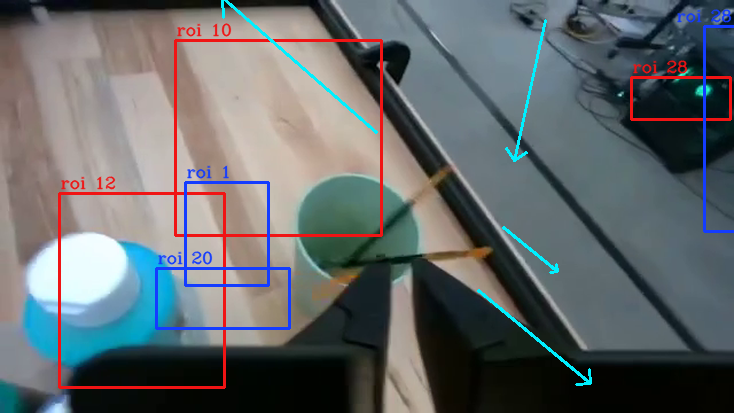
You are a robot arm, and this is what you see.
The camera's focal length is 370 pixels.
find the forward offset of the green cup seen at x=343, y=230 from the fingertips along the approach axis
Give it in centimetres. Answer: 16.3
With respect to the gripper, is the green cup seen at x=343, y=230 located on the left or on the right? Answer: left
